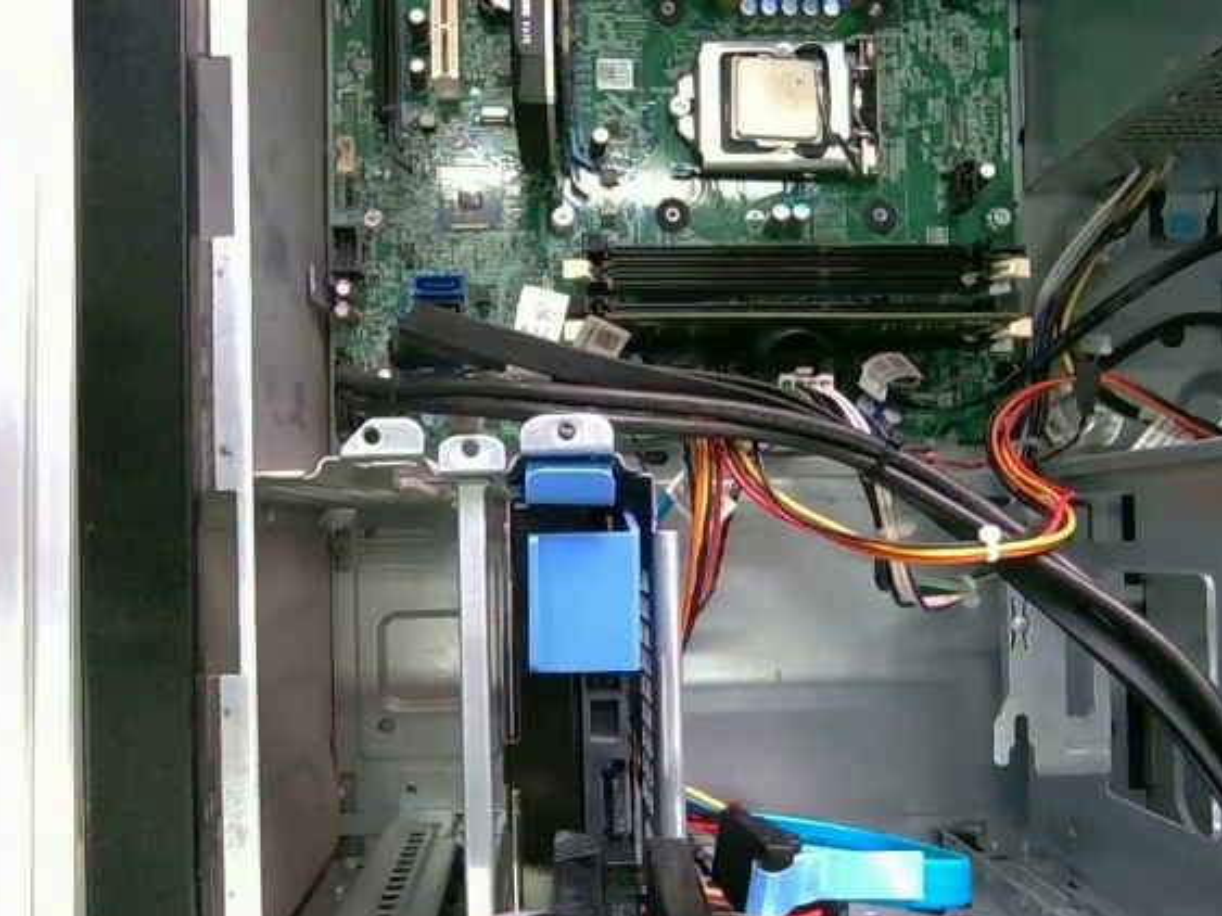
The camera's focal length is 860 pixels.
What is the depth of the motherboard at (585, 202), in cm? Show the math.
Real span ≈ 24.5 cm
Edges: (331, 202), (1016, 202)
Apparent span = 1016 − 331 = 685 px
Distance = focal length × real span / apparent span = 860 × 24.5 / 685 = 30.8 cm
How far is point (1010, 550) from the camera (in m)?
0.219
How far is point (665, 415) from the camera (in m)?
0.234
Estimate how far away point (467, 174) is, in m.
0.300
